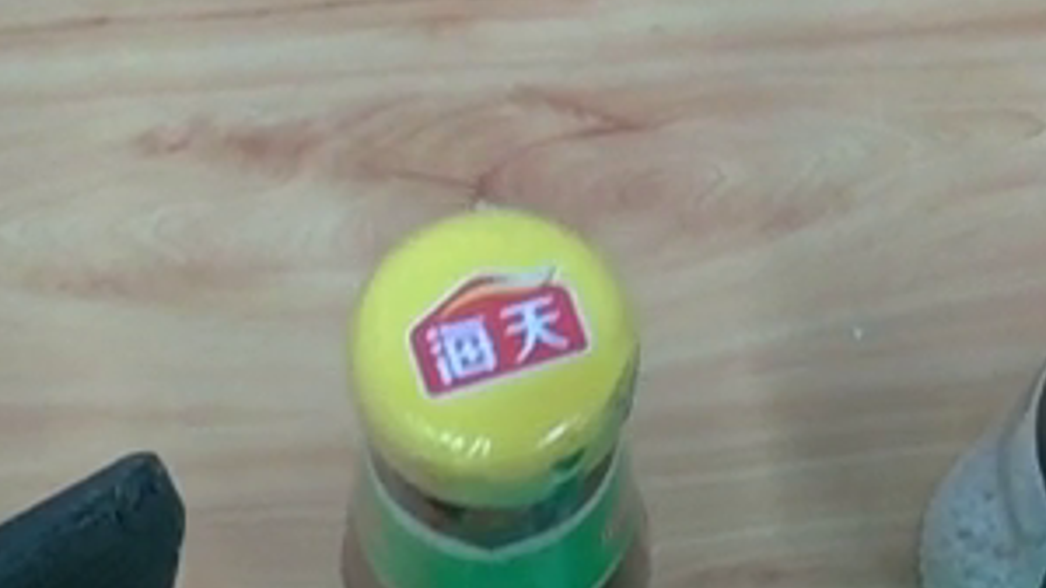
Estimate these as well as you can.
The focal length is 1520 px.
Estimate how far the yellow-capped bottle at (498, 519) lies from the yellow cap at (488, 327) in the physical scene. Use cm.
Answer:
2.8
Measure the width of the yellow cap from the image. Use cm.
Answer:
3.1
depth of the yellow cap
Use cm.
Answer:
16.8
